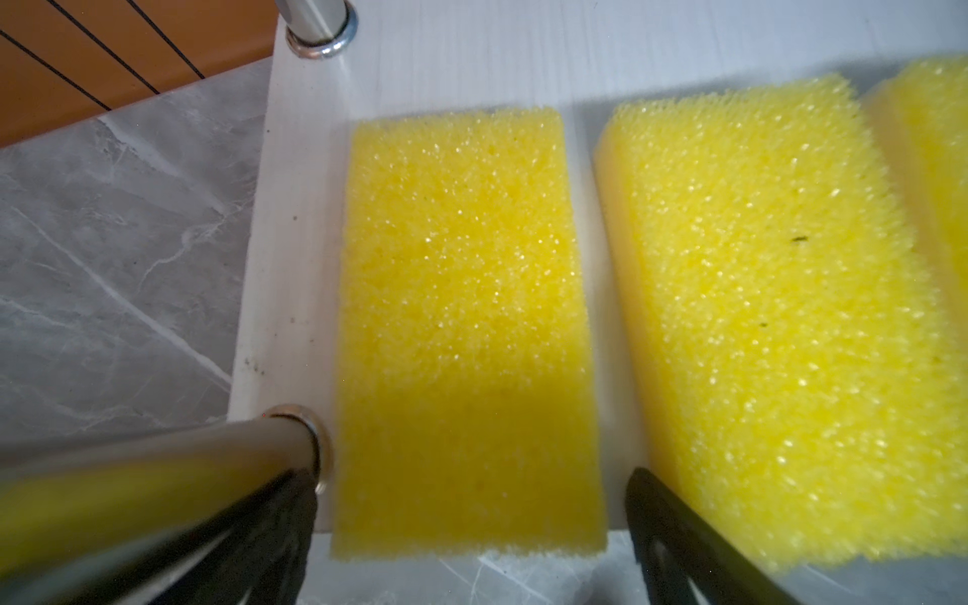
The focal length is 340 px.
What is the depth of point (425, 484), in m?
0.083
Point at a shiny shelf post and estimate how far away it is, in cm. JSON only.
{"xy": [156, 472], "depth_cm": 5.7}
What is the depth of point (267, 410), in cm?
10.8
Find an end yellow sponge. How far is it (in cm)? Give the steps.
Position in the image: (466, 335)
Edge pixels: (339, 334), (588, 330)
Apparent span = sqrt((588 - 339)**2 + (334 - 330)**2) = 249 px
Physical span ~ 6.6 cm
Depth = focal length * physical span / apparent span = 340 * 6.6 / 249 = 9.0 cm
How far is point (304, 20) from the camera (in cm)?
13.0
